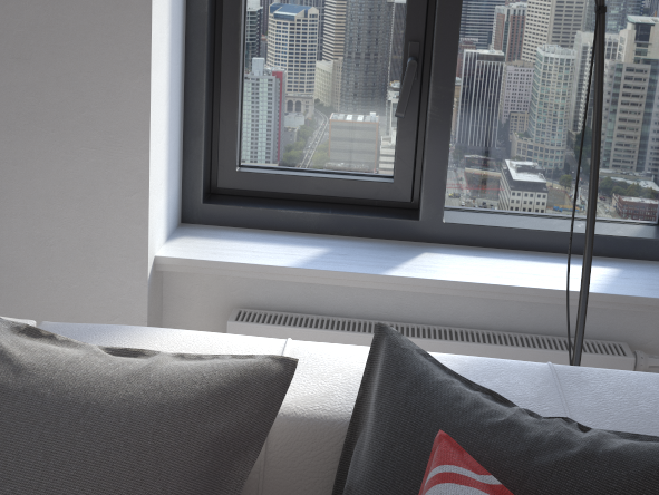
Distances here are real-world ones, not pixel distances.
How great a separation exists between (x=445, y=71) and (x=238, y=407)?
1384 mm

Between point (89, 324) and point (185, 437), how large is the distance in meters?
0.46

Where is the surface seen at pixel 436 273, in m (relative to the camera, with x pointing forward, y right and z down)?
(2.33, 0.25, 0.06)

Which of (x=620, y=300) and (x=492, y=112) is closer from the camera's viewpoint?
(x=620, y=300)

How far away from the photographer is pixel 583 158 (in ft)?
8.50

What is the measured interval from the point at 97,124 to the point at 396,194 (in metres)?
0.83

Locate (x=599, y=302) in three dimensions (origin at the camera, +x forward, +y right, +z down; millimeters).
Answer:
(2290, 611, 123)

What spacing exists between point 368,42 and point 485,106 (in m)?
0.35

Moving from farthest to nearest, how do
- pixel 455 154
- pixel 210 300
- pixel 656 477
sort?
pixel 455 154 > pixel 210 300 > pixel 656 477

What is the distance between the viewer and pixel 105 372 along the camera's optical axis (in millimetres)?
1241

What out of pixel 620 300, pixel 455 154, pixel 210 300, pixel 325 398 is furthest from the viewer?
pixel 455 154

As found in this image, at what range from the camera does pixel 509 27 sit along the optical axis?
2503 millimetres

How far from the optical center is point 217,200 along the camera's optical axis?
2.62 m

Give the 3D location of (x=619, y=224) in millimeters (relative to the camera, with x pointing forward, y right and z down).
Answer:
(2620, 755, -62)

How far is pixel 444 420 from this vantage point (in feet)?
3.92

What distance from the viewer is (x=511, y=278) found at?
2.33 m

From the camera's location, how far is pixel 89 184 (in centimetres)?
222

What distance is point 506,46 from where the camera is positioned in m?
2.52

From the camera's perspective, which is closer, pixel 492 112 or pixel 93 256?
pixel 93 256

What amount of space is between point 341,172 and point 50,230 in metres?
0.80

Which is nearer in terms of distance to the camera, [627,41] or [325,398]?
[325,398]

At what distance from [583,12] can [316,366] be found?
1409mm

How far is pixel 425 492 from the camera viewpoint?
1077mm
